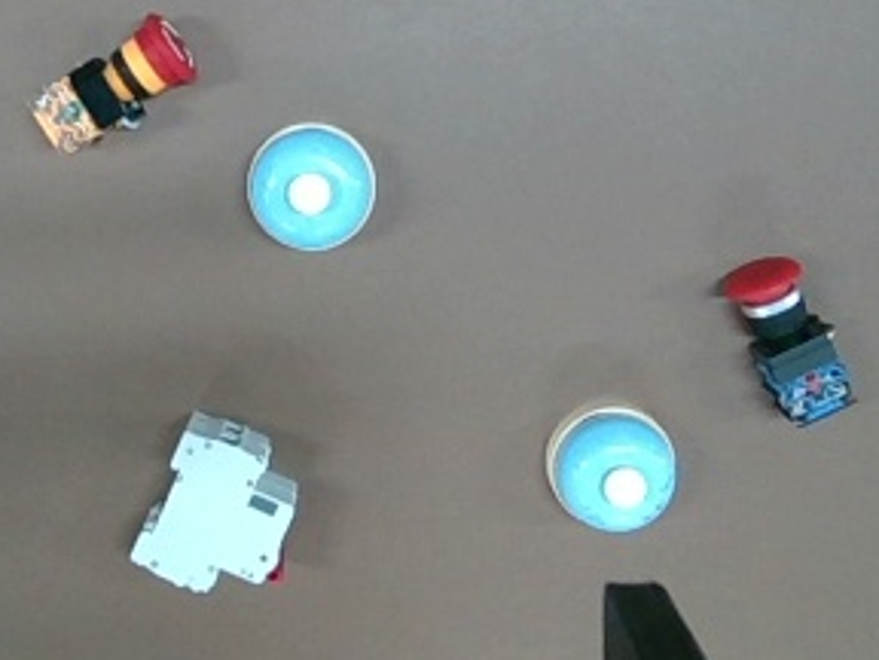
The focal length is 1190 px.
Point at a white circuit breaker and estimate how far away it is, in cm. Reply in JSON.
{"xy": [221, 517], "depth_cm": 58.1}
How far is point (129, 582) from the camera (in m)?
0.62
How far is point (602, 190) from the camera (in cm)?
59.5
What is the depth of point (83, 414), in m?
0.61
